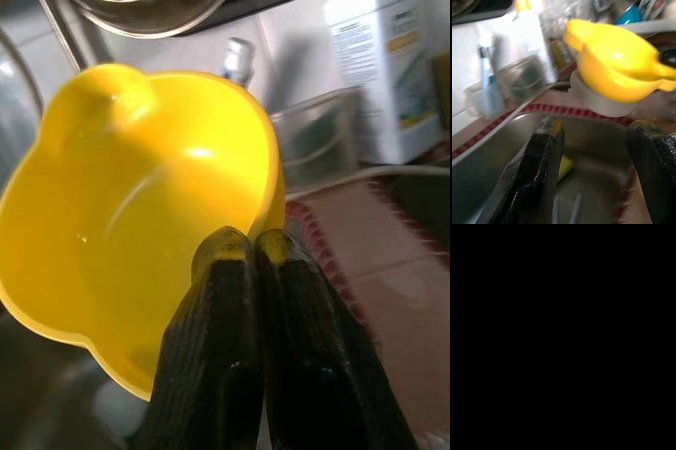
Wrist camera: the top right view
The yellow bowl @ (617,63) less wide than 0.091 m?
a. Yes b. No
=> b
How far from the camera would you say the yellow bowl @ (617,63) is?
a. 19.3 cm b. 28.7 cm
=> b
